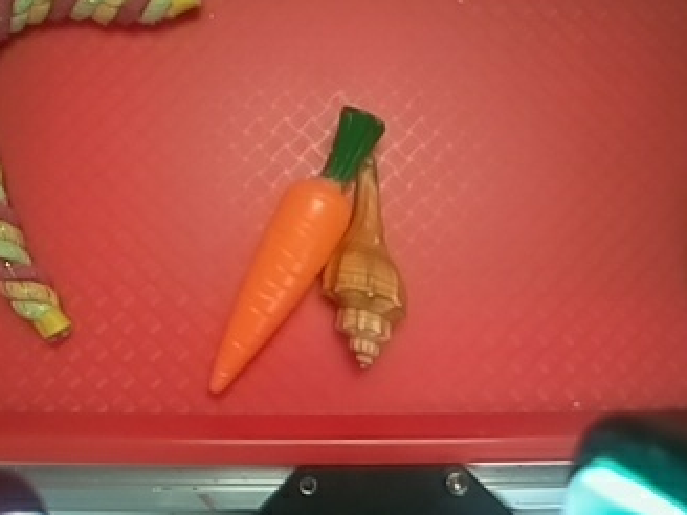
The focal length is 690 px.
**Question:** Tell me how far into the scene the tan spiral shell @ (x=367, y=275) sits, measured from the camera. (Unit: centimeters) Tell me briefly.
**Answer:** Approximately 26.8 cm.

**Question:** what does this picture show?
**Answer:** a toy carrot and a spiral seashell lie side by side on a red textured tray, with bits of a striped twisted rope at the left and gripper parts along the bottom edge.

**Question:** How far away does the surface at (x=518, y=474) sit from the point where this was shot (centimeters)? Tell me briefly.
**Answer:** About 28.0 cm from the camera.

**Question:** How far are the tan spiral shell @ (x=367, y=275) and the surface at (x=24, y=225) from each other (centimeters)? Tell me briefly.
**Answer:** 14.6 cm or so.

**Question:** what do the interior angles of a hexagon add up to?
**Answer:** 720 degrees

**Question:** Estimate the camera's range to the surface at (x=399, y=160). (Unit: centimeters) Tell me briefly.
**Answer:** Around 29.8 cm.

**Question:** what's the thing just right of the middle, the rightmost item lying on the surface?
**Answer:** it's a tan spiral seashell.

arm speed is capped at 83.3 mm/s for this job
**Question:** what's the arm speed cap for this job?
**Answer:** 83.3 mm/s

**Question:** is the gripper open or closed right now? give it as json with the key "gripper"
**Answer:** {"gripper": "open"}

